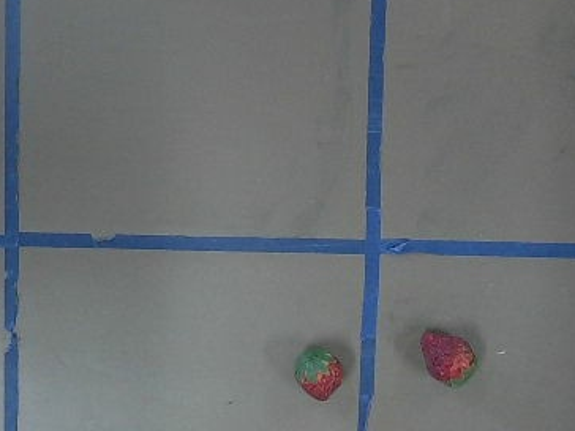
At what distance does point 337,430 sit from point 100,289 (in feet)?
0.615

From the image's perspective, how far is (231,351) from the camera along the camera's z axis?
1.619 feet

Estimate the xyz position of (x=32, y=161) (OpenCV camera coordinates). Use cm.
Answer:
(-17.0, -3.6, 48.8)

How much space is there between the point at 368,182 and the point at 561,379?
0.187 metres

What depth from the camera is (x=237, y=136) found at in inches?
19.22

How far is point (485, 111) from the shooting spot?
0.488 m

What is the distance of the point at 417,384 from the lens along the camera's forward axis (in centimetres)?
49.5

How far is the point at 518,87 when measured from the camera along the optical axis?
487mm

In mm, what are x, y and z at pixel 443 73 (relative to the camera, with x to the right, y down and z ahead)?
(101, -92, 487)

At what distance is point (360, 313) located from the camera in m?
0.493

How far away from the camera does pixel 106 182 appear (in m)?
0.488

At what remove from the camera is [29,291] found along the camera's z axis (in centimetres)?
49.1

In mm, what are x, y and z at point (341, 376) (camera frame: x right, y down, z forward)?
(36, 105, 475)

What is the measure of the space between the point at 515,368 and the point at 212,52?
292 millimetres

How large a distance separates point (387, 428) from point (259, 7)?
29.4 centimetres

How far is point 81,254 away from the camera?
0.490m

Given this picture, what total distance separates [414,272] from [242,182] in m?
0.130

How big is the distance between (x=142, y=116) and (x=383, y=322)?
0.211 metres
